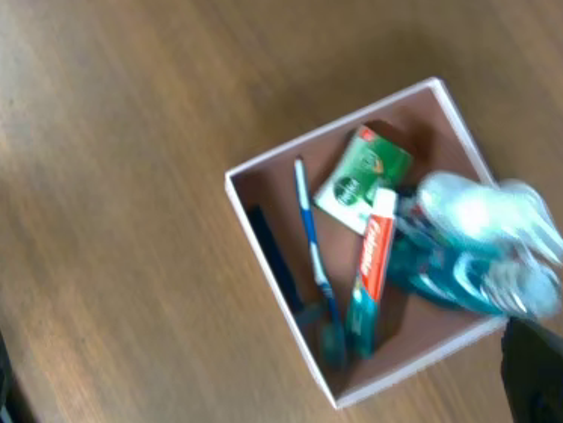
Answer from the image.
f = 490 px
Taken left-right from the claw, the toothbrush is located 8 cm to the right.
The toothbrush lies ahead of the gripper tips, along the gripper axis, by 27 cm.
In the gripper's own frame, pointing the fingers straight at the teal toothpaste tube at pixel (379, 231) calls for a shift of 12 cm to the right and 15 cm down.
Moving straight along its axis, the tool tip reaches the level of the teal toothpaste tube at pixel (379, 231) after 30 cm.
